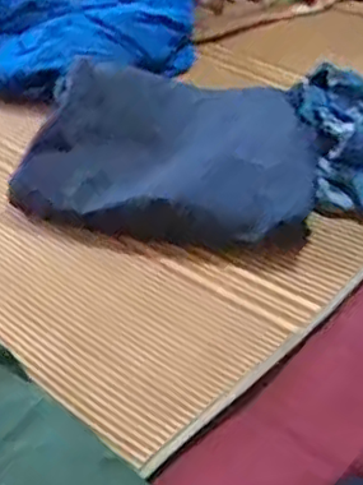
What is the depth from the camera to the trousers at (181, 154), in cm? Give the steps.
Edge pixels: (24, 153), (314, 197)
True size across the line of sight ≈ 30.4 cm
Apparent size = √((314 - 24)² + (197 - 153)²) = 293 px
Focal length ≈ 740 px
Distance = focal length · true size / apparent size = 740 · 30.4 / 293 = 76.8 cm
